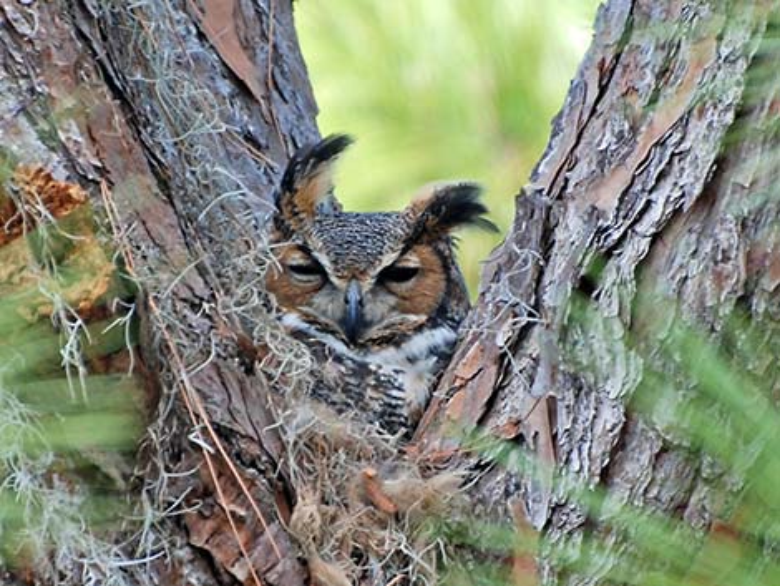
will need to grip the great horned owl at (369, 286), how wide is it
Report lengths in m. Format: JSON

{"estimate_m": 0.21}

